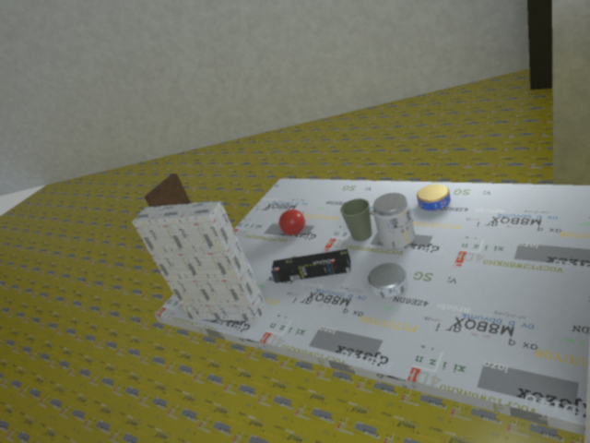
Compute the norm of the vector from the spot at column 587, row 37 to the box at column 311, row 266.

62.8 inches

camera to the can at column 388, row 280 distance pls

42.0 inches

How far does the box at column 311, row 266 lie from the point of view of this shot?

46.5 inches

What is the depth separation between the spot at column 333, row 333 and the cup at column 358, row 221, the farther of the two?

7.5 inches

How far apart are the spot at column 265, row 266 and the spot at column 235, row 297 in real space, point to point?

8.3 inches

